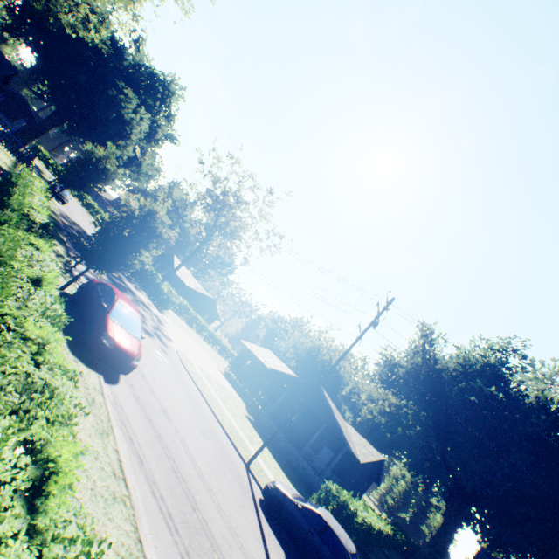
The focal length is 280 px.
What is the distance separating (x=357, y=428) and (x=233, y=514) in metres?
67.0

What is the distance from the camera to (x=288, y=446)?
984 inches

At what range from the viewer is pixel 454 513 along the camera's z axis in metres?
41.3

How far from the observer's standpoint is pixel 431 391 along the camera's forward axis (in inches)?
1754

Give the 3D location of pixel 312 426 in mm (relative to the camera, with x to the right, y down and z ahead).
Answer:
(3523, 15830, 30062)

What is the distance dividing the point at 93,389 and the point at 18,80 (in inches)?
4491

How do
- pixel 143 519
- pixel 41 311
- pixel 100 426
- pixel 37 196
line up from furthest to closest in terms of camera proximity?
1. pixel 37 196
2. pixel 100 426
3. pixel 143 519
4. pixel 41 311

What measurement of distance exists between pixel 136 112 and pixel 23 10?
15.5 meters

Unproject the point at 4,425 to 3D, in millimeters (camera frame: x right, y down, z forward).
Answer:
(-2284, 1217, 2324)

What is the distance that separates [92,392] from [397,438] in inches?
3021

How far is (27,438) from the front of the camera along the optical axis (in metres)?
2.43

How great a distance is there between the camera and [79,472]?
4898mm

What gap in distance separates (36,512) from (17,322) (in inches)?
97.2

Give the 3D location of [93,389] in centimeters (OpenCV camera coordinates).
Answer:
(-487, 289, 730)

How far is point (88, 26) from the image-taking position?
3603 centimetres

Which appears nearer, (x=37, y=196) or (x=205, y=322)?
(x=37, y=196)

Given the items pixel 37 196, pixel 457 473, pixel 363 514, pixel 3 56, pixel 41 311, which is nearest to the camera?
pixel 41 311

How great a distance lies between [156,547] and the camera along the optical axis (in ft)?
17.1

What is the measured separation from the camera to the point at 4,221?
691 centimetres

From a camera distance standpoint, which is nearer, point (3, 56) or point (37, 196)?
point (37, 196)

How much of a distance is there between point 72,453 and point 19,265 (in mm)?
4299

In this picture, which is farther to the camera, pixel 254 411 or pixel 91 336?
pixel 254 411

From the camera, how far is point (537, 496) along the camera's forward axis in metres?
32.6
